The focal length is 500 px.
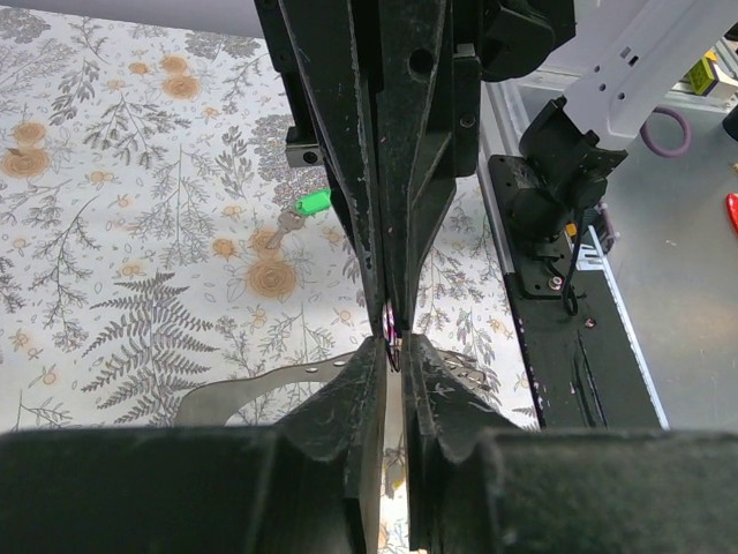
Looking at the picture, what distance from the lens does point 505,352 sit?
466mm

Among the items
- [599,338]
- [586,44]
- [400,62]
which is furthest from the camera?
[586,44]

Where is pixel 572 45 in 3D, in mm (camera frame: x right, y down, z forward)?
(306, -347, 721)

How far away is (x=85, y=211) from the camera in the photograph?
0.480 m

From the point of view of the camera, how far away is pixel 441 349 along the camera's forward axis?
45.8 centimetres

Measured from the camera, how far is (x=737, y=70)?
0.827 m

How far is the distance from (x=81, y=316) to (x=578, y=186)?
0.445 metres

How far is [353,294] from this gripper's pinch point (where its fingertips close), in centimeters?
32.7

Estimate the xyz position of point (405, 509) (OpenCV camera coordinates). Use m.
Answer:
(0.028, 0.179, 0.378)

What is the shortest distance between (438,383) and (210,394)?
345 millimetres

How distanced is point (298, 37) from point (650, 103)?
0.359 m

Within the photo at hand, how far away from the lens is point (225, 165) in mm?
537

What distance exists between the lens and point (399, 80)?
14.2 centimetres

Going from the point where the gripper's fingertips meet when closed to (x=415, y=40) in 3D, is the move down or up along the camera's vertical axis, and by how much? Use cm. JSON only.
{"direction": "up", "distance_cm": 8.7}

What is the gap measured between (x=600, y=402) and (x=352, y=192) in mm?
400

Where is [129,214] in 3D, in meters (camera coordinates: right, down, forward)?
(-0.225, -0.059, 0.485)

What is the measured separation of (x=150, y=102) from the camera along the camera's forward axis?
0.569 meters

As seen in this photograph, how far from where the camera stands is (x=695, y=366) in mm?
488

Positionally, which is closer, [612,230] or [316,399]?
[316,399]

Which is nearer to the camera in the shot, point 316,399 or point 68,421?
point 316,399

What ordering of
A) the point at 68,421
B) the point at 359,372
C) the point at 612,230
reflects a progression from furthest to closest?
the point at 612,230
the point at 68,421
the point at 359,372

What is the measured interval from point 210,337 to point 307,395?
97 mm

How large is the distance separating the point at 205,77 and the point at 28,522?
0.651m

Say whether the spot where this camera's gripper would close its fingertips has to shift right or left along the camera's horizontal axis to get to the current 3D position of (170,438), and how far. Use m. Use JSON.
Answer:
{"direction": "left", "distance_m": 0.022}

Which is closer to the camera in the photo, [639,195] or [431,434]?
[431,434]

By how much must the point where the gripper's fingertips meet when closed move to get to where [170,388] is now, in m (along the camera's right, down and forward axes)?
(-0.166, 0.068, 0.254)

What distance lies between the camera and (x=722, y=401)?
470 millimetres
